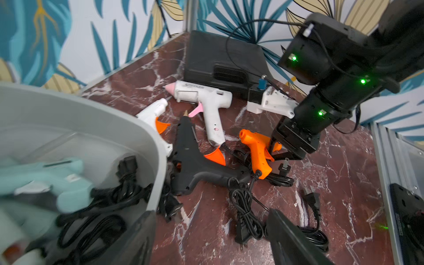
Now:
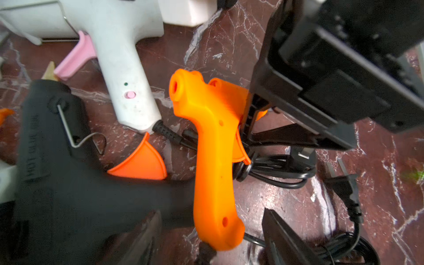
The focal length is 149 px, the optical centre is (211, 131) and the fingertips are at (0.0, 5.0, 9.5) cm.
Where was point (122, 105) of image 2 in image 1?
[212, 132]
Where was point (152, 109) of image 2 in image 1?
[223, 136]
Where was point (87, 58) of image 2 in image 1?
[199, 112]
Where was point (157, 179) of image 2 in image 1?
[222, 165]
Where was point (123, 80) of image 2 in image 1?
[214, 123]
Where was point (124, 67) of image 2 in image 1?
[215, 118]
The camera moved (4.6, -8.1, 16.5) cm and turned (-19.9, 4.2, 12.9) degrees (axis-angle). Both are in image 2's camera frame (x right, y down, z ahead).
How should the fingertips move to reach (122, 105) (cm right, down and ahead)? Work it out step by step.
Same point in image 1: (212, 132)
Lens distortion: small
With the camera's turn undone = (212, 132) rotated by (19.9, -4.2, -12.9) degrees = (195, 80)
Shift in x = 195 − 122 = 73 px
Pixels from centre = 195 − 211 = -16 px
Depth = (focal length × move right − pixels from centre × move ahead) ÷ shift = (149 × 4.6 − (-16) × 16.5) ÷ 73 = (685.4 − (-264)) ÷ 73 = 949.4 ÷ 73 = 13.0 cm
Right of the camera ≈ -7.9 cm
Down from the camera ≈ -2.1 cm
Offset = (right, down, depth) − fingertips = (-7.9, -2.1, 13.0) − (0.0, 5.0, 9.5) = (-7.9, -7.1, 3.5) cm
Between the fingers? no
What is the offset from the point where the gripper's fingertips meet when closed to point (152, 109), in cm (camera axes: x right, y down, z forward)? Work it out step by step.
Same point in image 1: (223, 136)
Lens distortion: small
With the camera's turn undone = (223, 136) rotated by (19.9, -4.2, -12.9) degrees = (207, 81)
Shift in x = 207 − 152 = 55 px
Pixels from centre = 207 − 211 = -4 px
Depth = (focal length × move right − pixels from centre × move ahead) ÷ shift = (149 × 4.6 − (-4) × 16.5) ÷ 55 = (685.4 − (-66)) ÷ 55 = 751.4 ÷ 55 = 13.7 cm
Right of the camera = (x − centre x) × depth ÷ focal length = (152 − 211) × 13.7 ÷ 149 = -5.4 cm
Down from the camera = (y − centre y) × depth ÷ focal length = (109 − 131) × 13.7 ÷ 149 = -2.0 cm
Offset = (right, down, depth) − fingertips = (-5.4, -2.0, 13.7) − (0.0, 5.0, 9.5) = (-5.4, -7.0, 4.2) cm
Between the fingers? no
